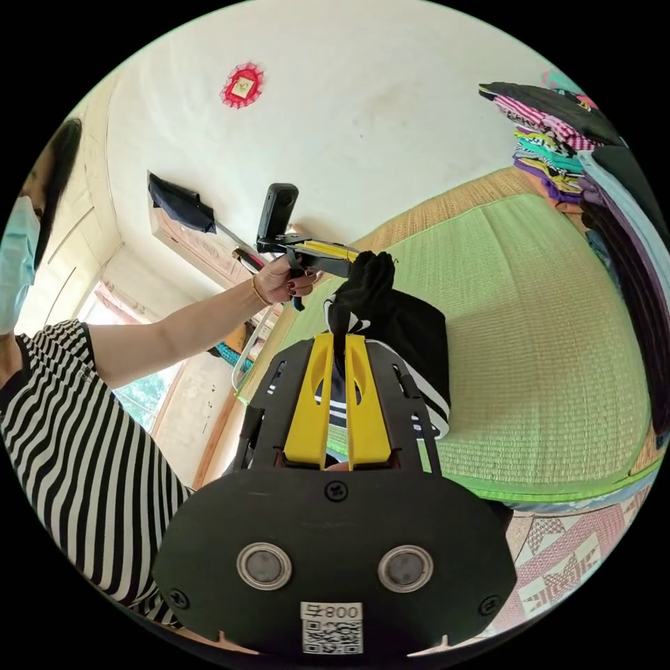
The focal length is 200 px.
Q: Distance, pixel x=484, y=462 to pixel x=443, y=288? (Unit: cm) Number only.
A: 44.0
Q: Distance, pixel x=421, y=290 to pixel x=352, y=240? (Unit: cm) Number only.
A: 86.7
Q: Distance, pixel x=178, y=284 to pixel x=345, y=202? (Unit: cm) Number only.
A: 336.7
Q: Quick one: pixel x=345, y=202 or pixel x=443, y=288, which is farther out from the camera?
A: pixel x=345, y=202
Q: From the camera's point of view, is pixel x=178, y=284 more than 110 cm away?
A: yes
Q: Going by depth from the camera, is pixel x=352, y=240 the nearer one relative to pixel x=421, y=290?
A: no
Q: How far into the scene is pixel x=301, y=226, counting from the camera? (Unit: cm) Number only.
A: 124.7
